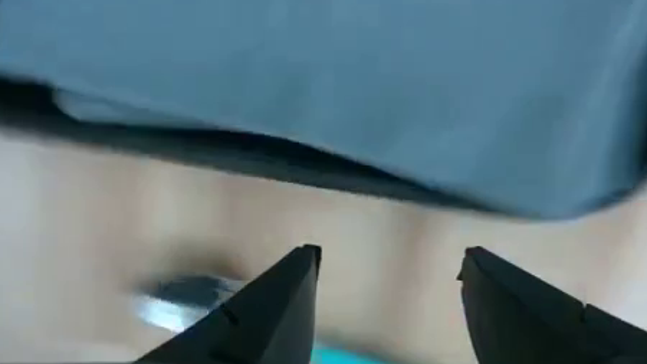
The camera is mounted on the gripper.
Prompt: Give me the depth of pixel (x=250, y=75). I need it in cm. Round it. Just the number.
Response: 19

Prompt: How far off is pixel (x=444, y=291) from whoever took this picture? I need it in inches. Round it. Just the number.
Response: 10

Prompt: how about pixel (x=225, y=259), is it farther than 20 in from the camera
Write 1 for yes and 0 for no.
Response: 0

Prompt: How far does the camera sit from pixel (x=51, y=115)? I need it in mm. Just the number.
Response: 201

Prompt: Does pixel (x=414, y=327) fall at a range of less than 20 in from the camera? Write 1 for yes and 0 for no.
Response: 1

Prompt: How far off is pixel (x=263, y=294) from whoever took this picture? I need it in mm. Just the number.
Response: 81

